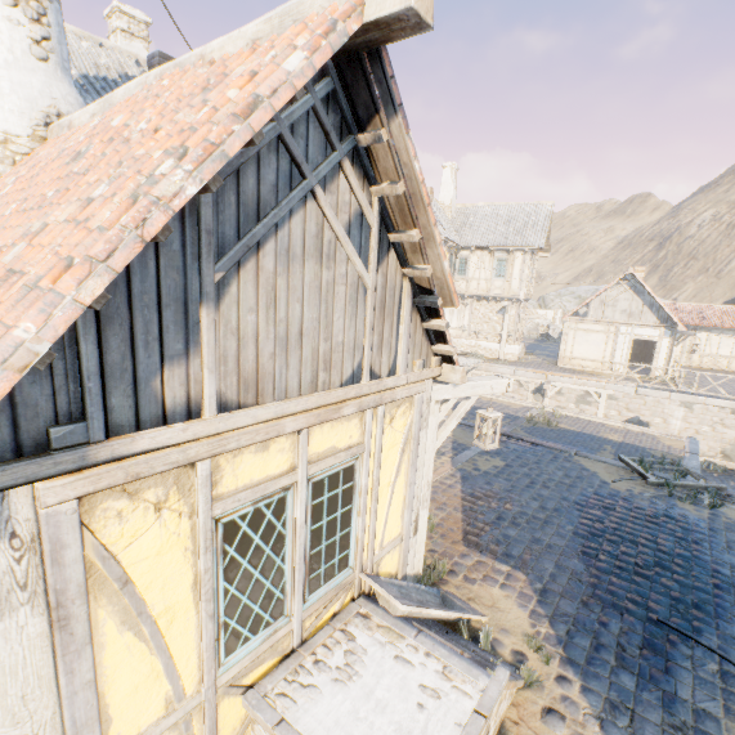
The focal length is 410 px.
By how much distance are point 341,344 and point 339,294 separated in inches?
17.0

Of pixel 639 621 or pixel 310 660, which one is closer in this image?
pixel 310 660

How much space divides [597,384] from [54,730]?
2358cm

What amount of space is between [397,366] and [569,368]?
23828 millimetres

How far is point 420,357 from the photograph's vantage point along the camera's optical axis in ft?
15.4

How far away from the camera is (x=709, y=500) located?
338 inches

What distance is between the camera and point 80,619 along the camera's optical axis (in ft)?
7.31

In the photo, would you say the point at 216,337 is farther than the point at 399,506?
No

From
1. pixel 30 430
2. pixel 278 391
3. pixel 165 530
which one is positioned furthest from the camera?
pixel 278 391

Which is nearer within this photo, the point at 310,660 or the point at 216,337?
the point at 216,337

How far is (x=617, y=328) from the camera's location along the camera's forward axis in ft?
77.5

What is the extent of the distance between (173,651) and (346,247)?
10.4 feet

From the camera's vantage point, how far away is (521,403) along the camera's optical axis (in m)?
15.7

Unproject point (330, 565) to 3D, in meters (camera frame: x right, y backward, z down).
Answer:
(-0.36, -3.97, 1.94)

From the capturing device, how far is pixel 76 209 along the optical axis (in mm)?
2431

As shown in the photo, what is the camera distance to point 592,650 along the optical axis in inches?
184

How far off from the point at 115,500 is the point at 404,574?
395 cm

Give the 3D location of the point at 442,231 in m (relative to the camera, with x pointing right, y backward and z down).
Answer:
(4.28, -23.49, -7.71)

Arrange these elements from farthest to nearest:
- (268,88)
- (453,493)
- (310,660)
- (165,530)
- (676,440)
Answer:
1. (676,440)
2. (453,493)
3. (310,660)
4. (165,530)
5. (268,88)

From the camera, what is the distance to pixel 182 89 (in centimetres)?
328

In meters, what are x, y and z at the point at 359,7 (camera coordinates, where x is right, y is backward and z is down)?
(-0.04, -2.48, -2.10)

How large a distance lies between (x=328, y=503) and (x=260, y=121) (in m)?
3.01

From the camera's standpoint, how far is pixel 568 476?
371 inches
